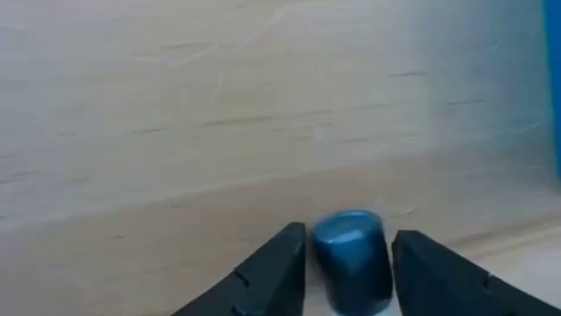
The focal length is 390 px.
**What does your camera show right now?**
A small dark cylindrical object sits between two black gripper fingers above a pale wooden surface, with a bit of something blue at the right edge.

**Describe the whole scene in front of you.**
You are looking at a pale surface with visible grain and a few darker streaks. At the bottom, your two black fingers are on either side of a dark, shiny, rounded object with a bluish top. Part of a bright blue item shows at the right edge.

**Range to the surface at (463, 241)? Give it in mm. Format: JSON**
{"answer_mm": 117}

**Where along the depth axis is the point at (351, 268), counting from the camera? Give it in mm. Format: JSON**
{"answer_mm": 101}

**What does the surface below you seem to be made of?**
It seems to be made of light-coloured wood.

